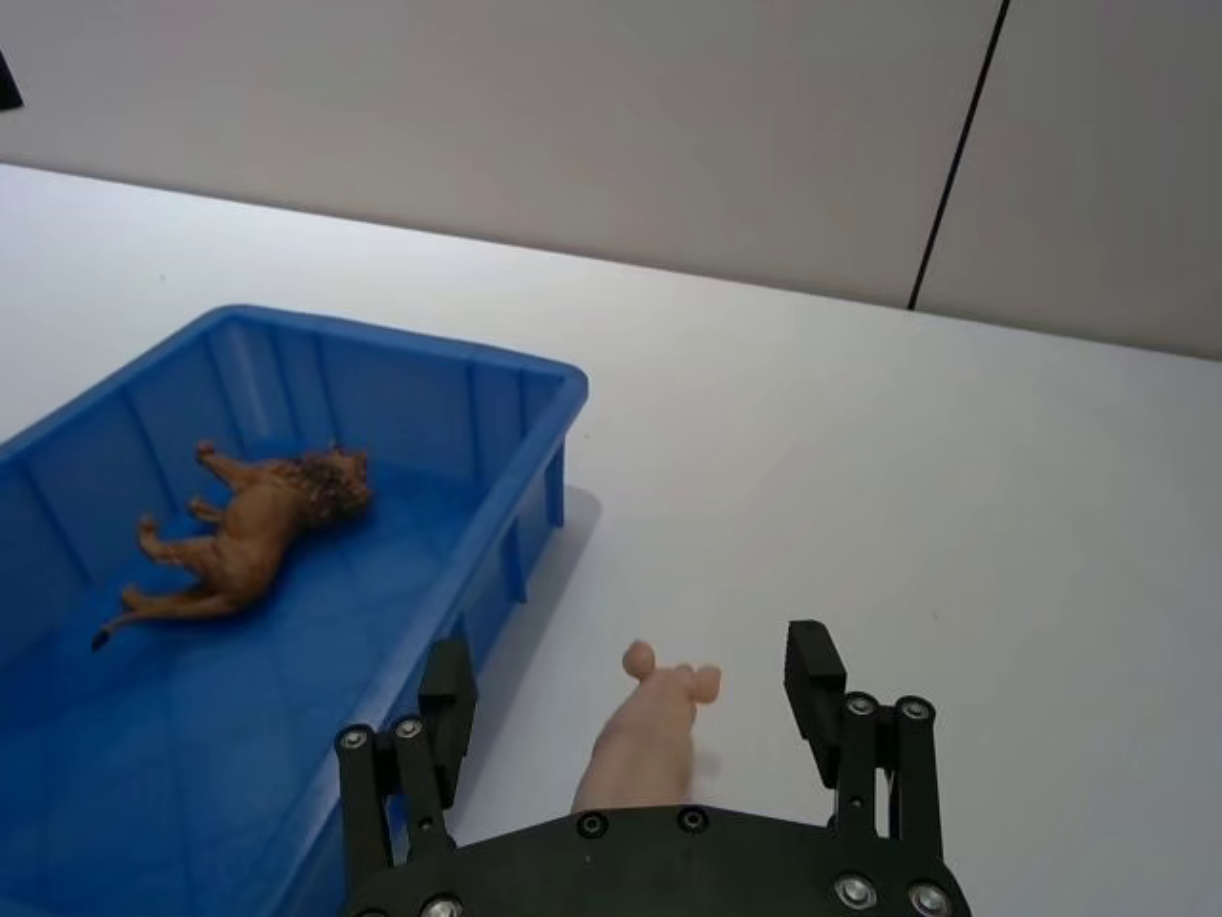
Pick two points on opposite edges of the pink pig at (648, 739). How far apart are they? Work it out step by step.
Actual size: about 2.7 cm
Edge pixels: (604, 724), (694, 755)
Apparent size = sqrt((694 - 604)^2 + (755 - 724)^2) = 95 px
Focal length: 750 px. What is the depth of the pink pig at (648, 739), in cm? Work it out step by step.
Distance from the camera = focal length * actual size / apparent size = 750 * 2.7 / 95 = 21.3 cm
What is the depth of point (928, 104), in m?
0.454
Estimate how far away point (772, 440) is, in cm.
39.7
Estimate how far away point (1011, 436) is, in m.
0.407
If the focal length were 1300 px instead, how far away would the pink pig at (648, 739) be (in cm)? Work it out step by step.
Distance from the camera = focal length * actual size / apparent size = 1300 * 2.7 / 95 = 36.9 cm
